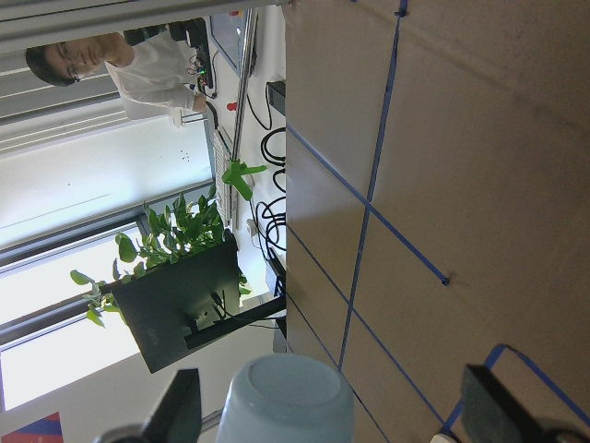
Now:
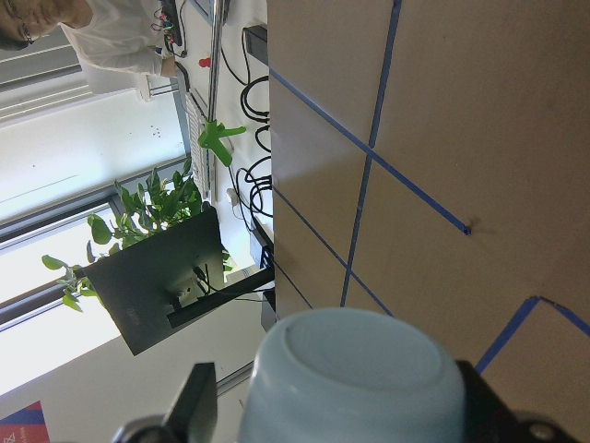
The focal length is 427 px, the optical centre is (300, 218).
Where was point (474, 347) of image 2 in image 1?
[455, 386]
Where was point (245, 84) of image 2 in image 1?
[267, 130]
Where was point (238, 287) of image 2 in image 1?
[252, 314]
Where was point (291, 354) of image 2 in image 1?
[252, 383]
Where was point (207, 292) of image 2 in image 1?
[223, 316]
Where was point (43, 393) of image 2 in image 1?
[62, 404]
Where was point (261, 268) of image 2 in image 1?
[275, 296]
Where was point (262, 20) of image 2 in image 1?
[282, 76]
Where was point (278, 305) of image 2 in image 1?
[289, 334]
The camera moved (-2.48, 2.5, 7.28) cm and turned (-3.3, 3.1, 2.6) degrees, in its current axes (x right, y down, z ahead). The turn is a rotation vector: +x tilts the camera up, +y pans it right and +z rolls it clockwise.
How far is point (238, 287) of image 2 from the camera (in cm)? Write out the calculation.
In image 1: (252, 314)
Lens distortion: small
Without the rotation = (252, 314) rotated by (3.3, -3.1, -2.6) degrees = (233, 292)
Disparity in x = 233 - 238 = -5 px, too small to triangulate
Estimated depth ≈ 118.5 cm
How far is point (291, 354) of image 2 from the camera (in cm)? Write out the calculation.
In image 1: (252, 383)
Lens distortion: small
Without the rotation = (252, 383) rotated by (3.3, -3.1, -2.6) degrees = (237, 359)
Disparity in x = 237 - 291 = -54 px
Pixels from centre = 237 - 300 = -63 px
Depth = (focal length × move right - pixels from centre × move ahead) / disparity = (427 × (-2.48) - (-63) × 7.28) / (-54) = (-1058.96 - (-458.64)) / (-54) = -600.32 / (-54) = 11.1 cm
